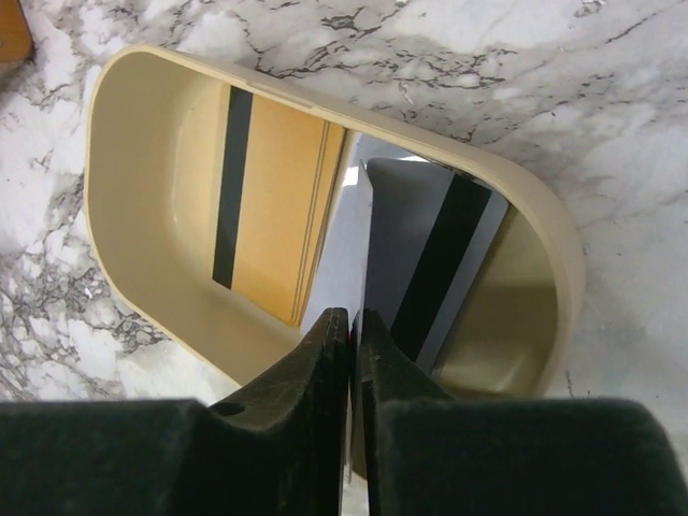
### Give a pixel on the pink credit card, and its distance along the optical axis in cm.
I can't see the pink credit card here.

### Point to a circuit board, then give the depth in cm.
There isn't a circuit board in this view.

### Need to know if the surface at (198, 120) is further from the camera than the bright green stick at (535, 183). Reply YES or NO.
I don't see the bright green stick anywhere in the frame.

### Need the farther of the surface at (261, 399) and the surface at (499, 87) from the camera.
the surface at (499, 87)

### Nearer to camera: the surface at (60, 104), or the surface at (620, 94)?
the surface at (620, 94)

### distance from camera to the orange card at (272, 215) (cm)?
about 19.2 cm

